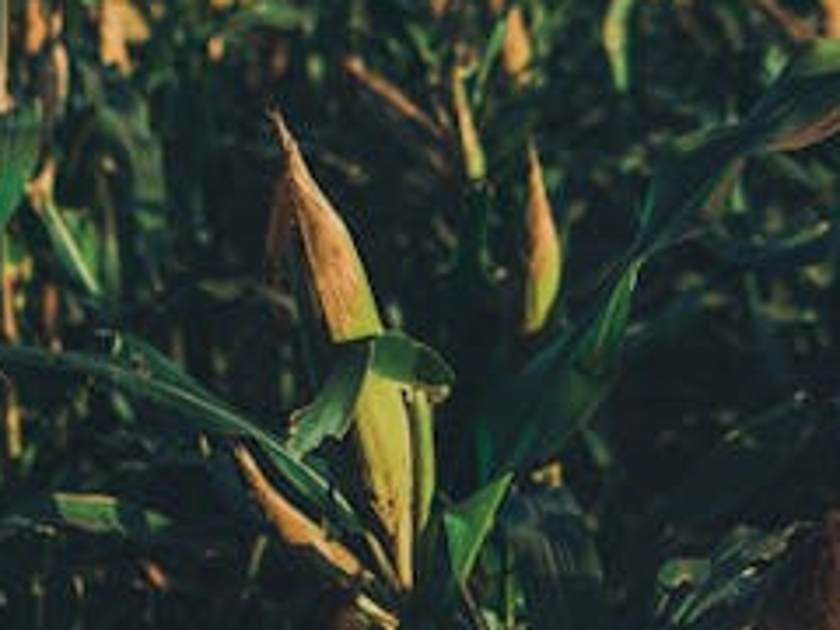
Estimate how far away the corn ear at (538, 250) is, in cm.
164.1
